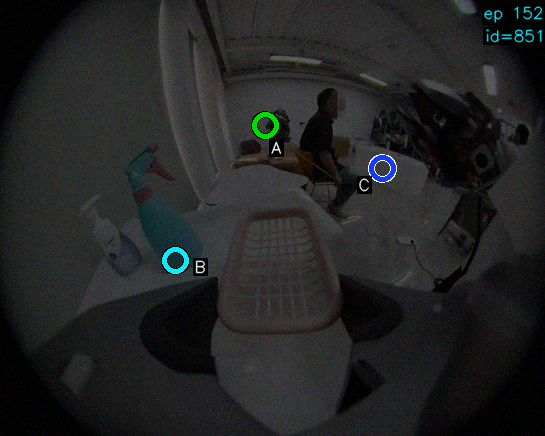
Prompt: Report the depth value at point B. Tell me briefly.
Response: 18 centimetres, roughly.

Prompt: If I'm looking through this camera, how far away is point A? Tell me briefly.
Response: The depth is 323 centimetres.

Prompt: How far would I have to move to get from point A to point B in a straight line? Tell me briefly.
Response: Around 411 centimetres, point to point.

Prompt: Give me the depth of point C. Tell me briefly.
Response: The depth is 185 centimetres.

